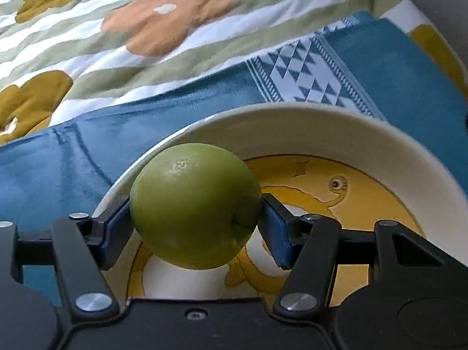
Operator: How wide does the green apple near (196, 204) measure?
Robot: about 4.9 centimeters
